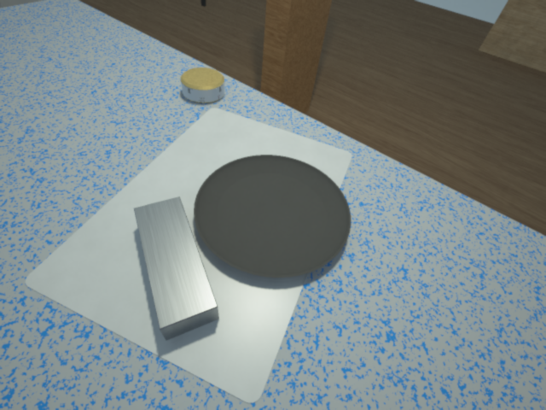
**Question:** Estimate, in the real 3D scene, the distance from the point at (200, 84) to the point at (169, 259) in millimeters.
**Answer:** 373

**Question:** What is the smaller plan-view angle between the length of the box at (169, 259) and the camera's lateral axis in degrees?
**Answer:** 65

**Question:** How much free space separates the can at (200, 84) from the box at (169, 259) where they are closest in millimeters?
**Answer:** 272

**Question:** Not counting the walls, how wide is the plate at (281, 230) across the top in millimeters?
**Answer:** 207

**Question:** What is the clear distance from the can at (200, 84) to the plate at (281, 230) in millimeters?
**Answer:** 187

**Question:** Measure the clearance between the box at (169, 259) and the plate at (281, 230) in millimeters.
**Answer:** 8

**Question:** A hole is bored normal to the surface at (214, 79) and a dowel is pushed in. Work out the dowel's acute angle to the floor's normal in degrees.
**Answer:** 1

